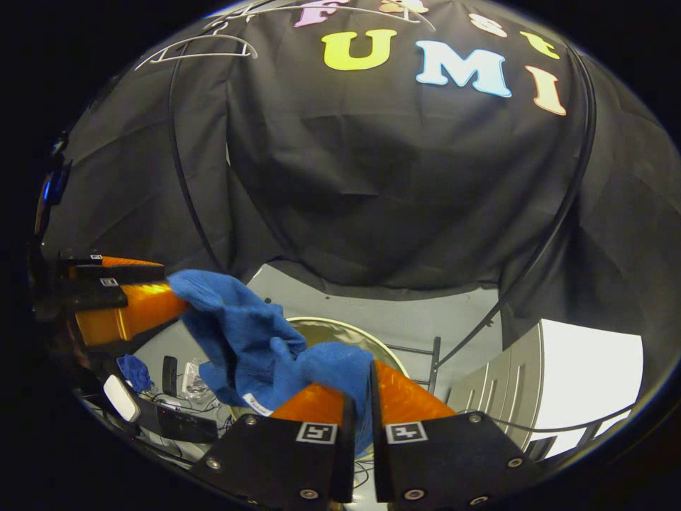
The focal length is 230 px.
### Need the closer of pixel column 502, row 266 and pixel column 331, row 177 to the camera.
Pixel column 331, row 177.

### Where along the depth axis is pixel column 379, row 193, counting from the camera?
80.9 cm.

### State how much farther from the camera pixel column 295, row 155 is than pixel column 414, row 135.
13.1 cm.

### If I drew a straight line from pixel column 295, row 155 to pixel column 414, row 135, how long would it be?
44.1 cm.

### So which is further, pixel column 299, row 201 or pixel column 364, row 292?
Pixel column 364, row 292.

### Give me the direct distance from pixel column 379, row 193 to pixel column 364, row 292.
54.1 cm.

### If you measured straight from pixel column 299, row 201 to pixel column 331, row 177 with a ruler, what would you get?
18.0 cm.

